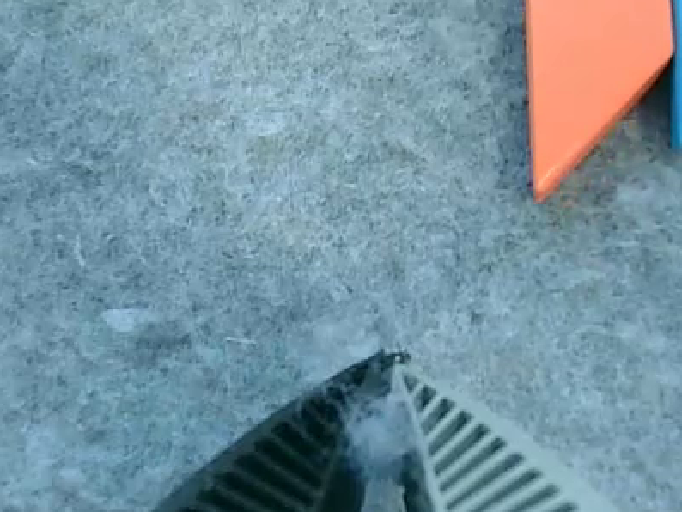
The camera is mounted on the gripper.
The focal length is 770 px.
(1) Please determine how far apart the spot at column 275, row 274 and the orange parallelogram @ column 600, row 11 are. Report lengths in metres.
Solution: 0.076 m.
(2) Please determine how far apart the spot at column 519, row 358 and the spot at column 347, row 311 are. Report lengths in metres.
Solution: 0.033 m.
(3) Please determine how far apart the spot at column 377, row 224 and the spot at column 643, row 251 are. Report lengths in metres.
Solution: 0.049 m.
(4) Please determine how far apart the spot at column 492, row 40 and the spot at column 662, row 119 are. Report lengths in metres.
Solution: 0.035 m.
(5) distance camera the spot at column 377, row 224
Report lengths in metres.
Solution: 0.146 m.
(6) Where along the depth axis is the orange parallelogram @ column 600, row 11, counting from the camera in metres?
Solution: 0.132 m.
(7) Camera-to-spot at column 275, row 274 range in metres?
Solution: 0.150 m.
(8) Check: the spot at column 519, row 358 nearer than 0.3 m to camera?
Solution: Yes.
